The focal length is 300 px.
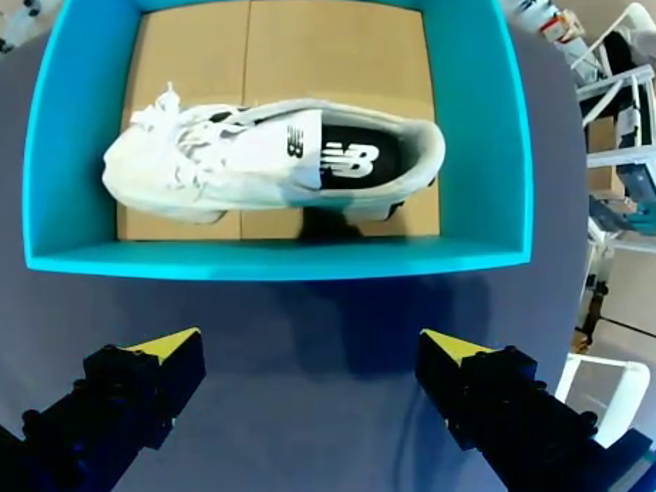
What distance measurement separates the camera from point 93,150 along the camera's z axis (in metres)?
0.212

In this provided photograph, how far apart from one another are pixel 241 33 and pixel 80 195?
0.239 m

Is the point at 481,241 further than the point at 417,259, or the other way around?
the point at 481,241

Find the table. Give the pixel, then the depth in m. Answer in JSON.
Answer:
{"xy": [292, 444], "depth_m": 0.328}

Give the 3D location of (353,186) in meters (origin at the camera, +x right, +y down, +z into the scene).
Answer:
(0.022, -0.049, 0.247)

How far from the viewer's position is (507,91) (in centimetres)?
18.0

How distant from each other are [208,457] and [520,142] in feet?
1.638

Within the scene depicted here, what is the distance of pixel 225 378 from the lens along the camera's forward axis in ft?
1.006

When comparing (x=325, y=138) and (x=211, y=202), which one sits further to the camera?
(x=325, y=138)

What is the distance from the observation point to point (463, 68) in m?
0.232

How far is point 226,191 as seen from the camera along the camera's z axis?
0.191 m

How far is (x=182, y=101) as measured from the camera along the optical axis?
26.3cm

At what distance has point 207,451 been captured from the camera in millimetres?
317

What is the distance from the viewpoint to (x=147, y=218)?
0.271 meters

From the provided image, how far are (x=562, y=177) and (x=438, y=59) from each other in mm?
259

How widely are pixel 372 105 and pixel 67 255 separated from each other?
1.032 ft

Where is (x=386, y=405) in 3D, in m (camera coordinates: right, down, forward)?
(0.075, 0.203, 0.336)

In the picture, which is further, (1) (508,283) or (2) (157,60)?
(1) (508,283)
